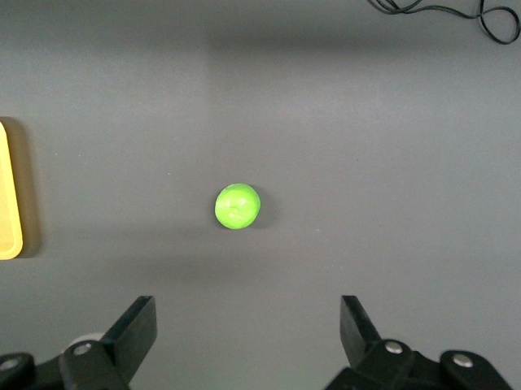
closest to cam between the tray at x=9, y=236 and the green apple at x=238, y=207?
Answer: green apple
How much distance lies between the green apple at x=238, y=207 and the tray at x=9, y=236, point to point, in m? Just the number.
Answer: 0.458
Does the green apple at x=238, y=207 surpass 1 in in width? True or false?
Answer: true
